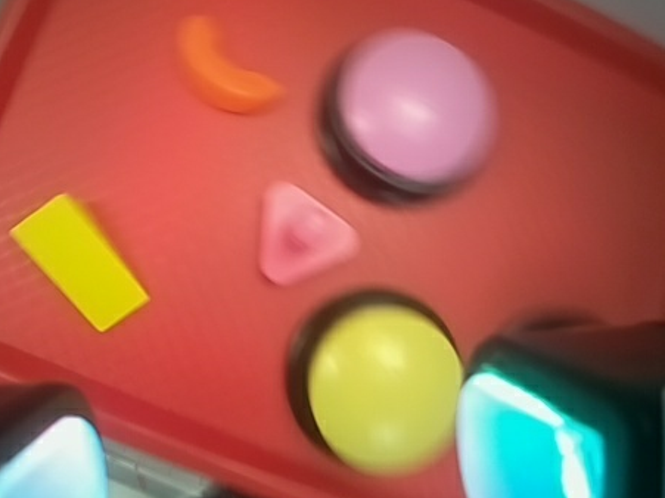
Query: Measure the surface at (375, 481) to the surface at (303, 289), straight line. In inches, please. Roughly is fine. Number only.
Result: 4
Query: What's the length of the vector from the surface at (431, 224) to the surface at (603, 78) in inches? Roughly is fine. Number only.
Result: 5
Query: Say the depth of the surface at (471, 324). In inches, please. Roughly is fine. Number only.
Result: 10
